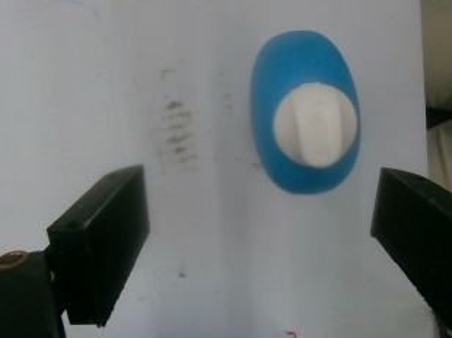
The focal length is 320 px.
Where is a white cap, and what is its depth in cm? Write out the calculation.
Position in the image: (315, 120)
Opposite edges: (315, 83), (315, 166)
Size in the image = 166 − 83 = 83 px
Physical size ≈ 3.3 cm
Depth = focal length × physical size ÷ size in the image = 320 × 3.3 ÷ 83 = 12.7 cm
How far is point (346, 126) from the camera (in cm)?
11.9
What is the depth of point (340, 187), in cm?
31.3
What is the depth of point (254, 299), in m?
0.341
